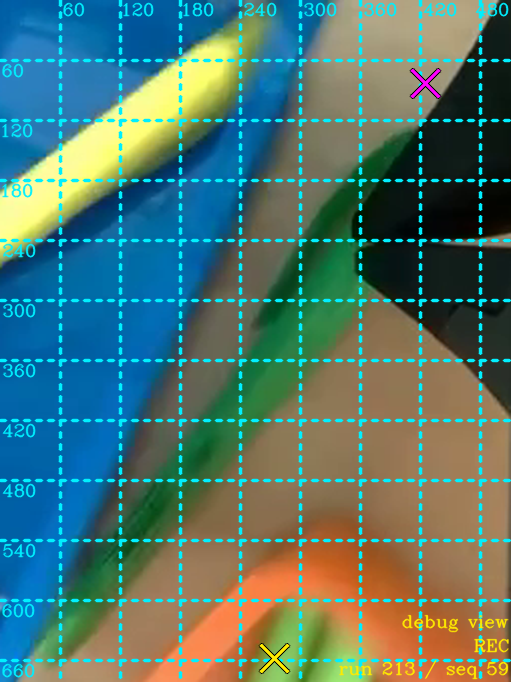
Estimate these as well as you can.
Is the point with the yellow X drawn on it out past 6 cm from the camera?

Yes.

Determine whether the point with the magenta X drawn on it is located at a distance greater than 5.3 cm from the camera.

Yes.

